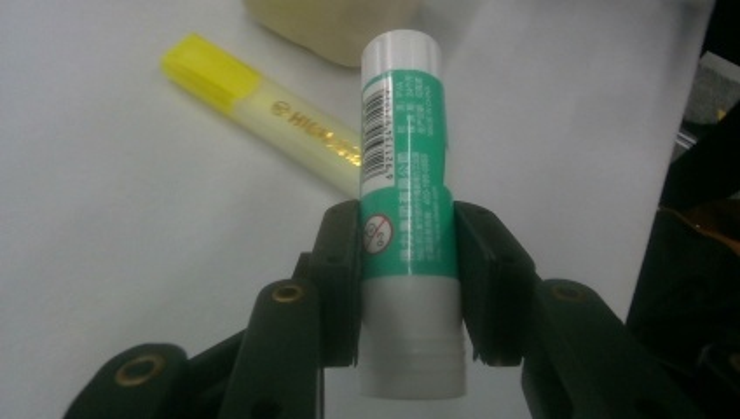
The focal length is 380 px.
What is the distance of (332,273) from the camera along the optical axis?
0.209 feet

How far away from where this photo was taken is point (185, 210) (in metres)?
0.154

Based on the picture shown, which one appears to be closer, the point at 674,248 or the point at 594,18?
the point at 594,18

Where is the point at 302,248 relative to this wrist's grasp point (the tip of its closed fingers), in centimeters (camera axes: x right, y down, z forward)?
(-3.7, 0.9, 4.3)

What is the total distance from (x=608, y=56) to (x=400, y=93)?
21.0cm

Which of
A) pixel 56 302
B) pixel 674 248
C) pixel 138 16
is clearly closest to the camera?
pixel 56 302

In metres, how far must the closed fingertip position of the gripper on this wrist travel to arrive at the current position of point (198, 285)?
0.084

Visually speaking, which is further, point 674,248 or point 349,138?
point 674,248

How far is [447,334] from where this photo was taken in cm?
7.4

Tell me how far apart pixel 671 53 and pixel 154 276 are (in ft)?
1.049

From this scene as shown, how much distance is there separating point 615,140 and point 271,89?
0.184 m

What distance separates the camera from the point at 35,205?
0.475 ft

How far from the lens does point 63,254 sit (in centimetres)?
14.0

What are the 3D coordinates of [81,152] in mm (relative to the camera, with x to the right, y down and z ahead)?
(-119, -24, 155)

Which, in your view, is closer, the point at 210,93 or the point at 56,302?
the point at 56,302

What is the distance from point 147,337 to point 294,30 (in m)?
0.144

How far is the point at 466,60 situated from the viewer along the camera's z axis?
210 mm

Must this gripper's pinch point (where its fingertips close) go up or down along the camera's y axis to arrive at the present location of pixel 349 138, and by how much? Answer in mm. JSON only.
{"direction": "up", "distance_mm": 38}

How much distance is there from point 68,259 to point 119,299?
0.082 ft

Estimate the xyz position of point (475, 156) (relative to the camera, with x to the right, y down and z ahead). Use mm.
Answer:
(52, -27, 188)

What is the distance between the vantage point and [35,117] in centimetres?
15.7

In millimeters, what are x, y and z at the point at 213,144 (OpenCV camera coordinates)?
(-69, -29, 166)

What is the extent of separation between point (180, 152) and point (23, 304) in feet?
0.252

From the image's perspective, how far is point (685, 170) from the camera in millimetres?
391

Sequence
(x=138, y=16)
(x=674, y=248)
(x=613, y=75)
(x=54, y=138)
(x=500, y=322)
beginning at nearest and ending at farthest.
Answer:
(x=500, y=322), (x=54, y=138), (x=138, y=16), (x=613, y=75), (x=674, y=248)

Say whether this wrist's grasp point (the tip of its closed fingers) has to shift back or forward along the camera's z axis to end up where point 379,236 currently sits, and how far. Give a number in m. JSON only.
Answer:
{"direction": "back", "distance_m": 0.034}

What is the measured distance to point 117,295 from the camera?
0.139m
